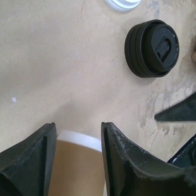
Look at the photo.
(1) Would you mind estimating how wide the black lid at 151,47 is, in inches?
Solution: Something like 3.5 inches.
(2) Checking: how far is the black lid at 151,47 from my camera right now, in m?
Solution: Somewhere near 0.288 meters.
